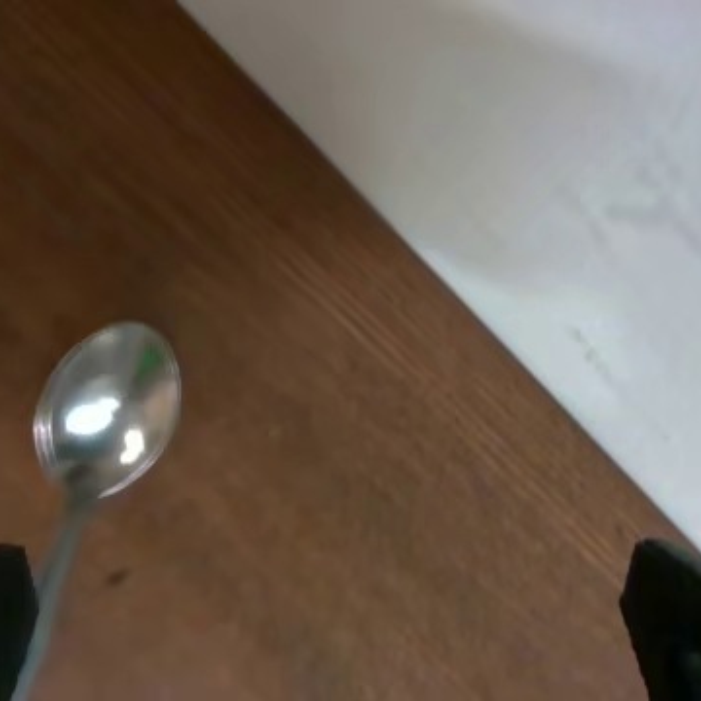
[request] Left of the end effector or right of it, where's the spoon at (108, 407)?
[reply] left
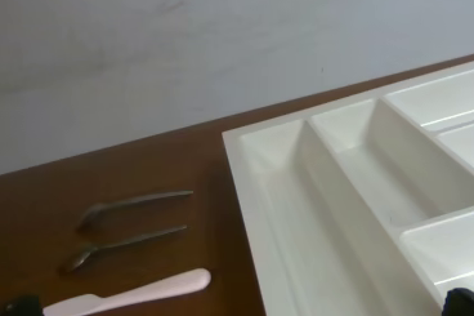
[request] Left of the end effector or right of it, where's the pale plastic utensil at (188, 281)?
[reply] left
